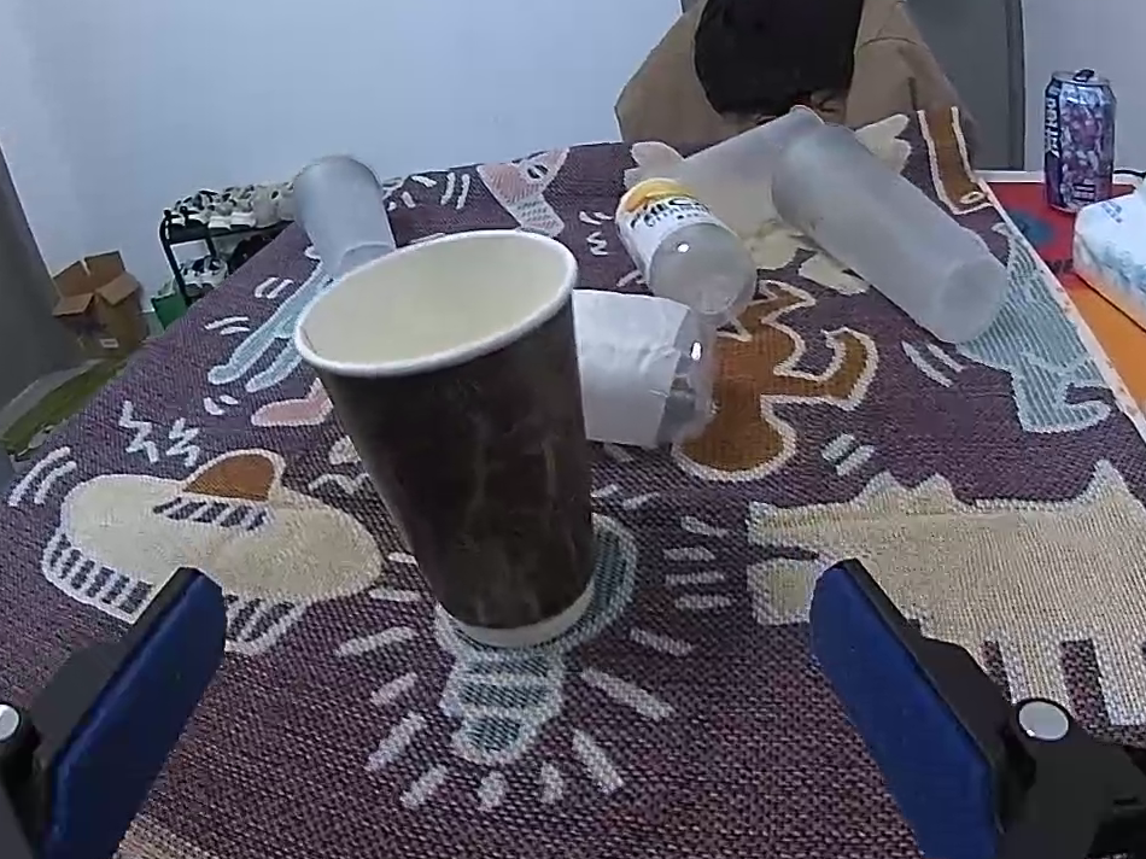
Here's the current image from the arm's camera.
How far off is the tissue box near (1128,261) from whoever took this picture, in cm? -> around 33.2 cm
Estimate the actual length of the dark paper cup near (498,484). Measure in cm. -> around 13.9 cm
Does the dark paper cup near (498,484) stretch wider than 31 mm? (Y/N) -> Y
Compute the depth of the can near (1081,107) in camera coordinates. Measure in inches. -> around 16.9 in
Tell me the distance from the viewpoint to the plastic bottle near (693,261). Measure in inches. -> around 16.3 in
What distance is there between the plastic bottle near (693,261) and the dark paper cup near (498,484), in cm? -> around 24.2 cm
